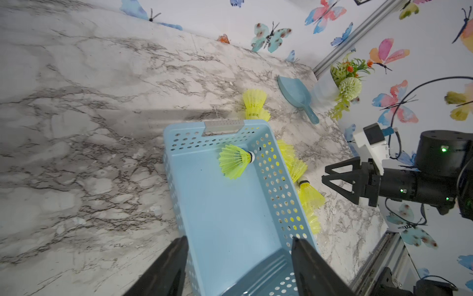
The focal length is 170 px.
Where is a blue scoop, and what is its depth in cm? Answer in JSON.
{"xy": [296, 94], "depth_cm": 59.4}
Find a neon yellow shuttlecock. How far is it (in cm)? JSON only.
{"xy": [235, 158], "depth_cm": 33.4}
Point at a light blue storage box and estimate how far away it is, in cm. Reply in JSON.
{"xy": [240, 219], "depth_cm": 32.2}
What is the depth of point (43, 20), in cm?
27.3
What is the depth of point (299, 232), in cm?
31.2
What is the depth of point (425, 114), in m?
0.56
